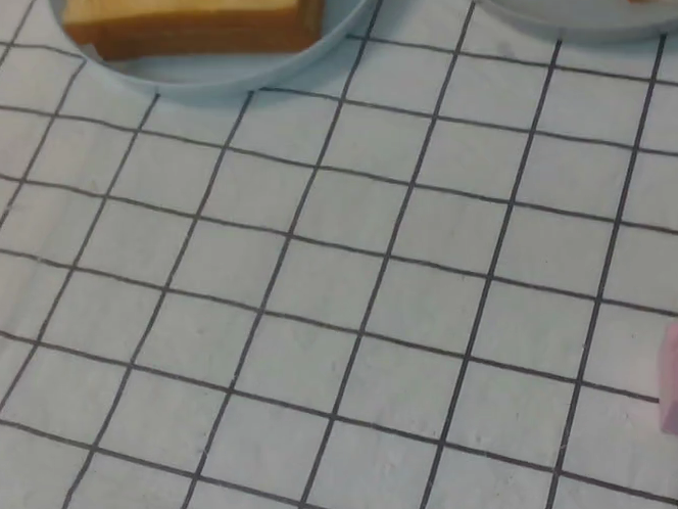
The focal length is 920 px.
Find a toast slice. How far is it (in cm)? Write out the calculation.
Location: (140, 10)
Opposite edges: (62, 14), (323, 14)
Size in the image = 323 − 62 = 261 px
True size ≈ 12.7 cm
Distance from the camera = focal length × true size ÷ size in the image = 920 × 12.7 ÷ 261 = 44.8 cm
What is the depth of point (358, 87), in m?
0.47
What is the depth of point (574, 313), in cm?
40.1
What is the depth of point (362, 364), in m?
0.40
